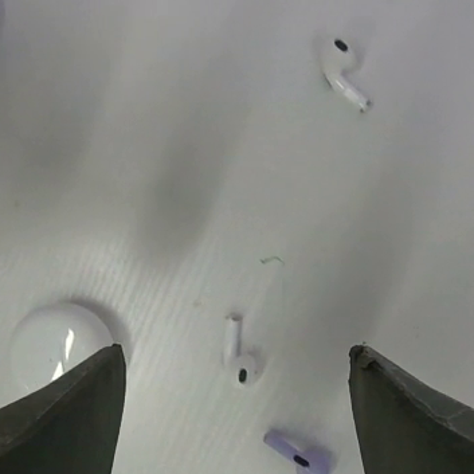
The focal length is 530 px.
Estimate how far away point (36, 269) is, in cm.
24.9
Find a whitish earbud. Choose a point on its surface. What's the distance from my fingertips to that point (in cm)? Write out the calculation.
Where the fingertips would meet: at (236, 356), depth ≈ 14.9 cm
Whitish earbud: at (340, 59), depth ≈ 21.6 cm
Ahead = object depth − fingertip depth = 21.6 − 14.9 = 6.7 cm
Right of the fingertips ≈ 4.2 cm
Down from the fingertips ≈ -11.5 cm
Total distance = √(ahead² + right² + down²) = √(6.7² + 4.2² + (-11.5)²) = 14.0 cm
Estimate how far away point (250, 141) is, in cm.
23.4
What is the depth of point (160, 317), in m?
0.245
